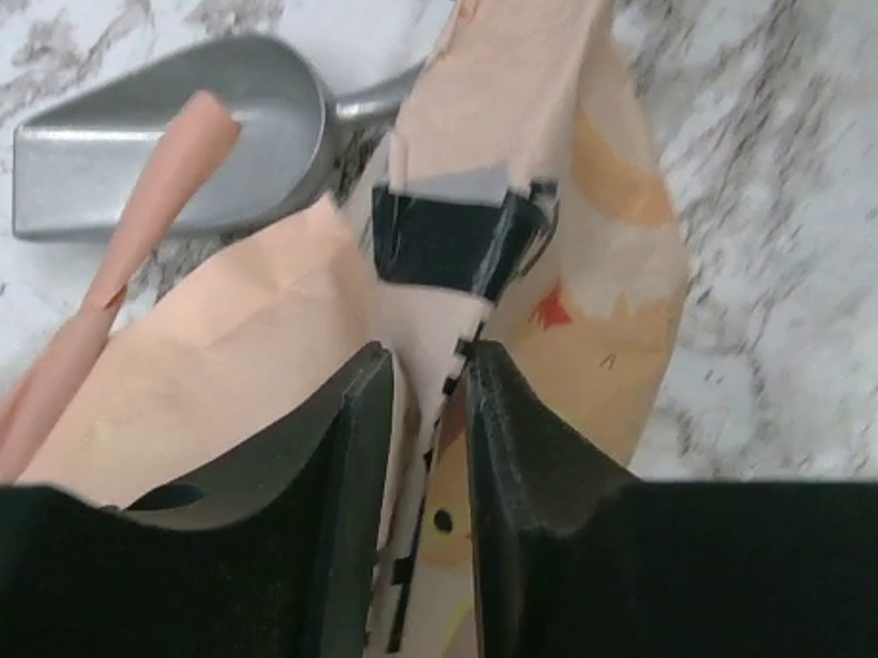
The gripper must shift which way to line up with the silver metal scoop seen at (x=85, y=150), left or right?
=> Left
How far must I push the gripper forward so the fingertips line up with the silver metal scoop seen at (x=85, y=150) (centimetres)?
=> About 16.0 centimetres
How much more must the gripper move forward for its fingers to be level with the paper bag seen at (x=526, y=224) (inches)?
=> About 0.4 inches
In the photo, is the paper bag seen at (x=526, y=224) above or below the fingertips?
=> Above
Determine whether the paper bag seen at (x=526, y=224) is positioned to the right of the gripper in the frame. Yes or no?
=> Yes
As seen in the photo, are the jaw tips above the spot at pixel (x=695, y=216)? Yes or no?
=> No
